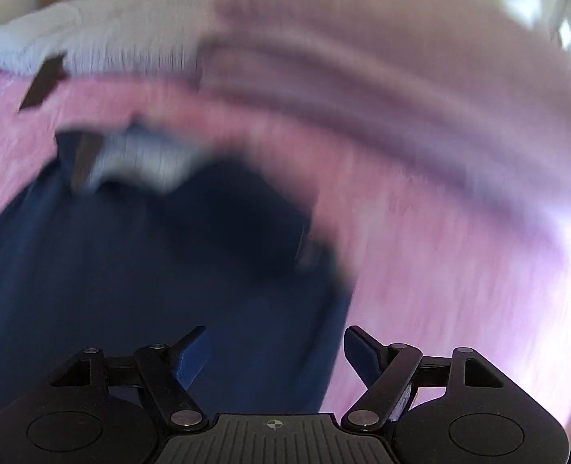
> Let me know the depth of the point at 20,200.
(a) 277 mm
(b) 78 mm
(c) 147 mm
a
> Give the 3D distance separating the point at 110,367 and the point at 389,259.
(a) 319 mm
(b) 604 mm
a
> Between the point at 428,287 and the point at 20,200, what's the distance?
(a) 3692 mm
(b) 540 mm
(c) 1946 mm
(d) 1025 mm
b
